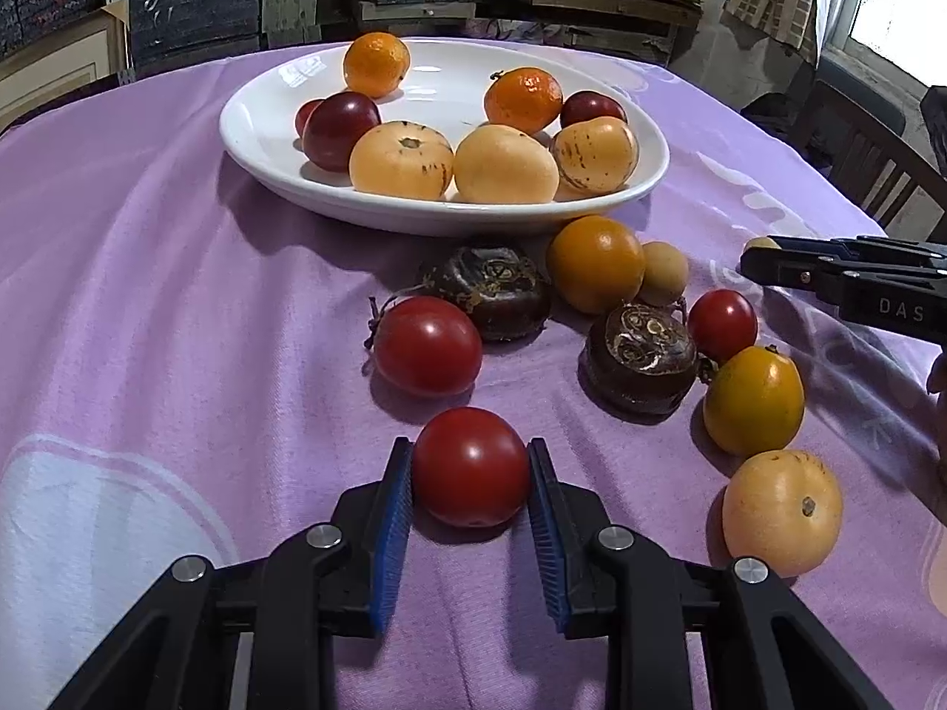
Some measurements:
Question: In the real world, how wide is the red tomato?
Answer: Roughly 29 mm.

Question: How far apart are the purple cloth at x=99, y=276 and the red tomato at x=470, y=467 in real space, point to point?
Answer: Roughly 175 mm.

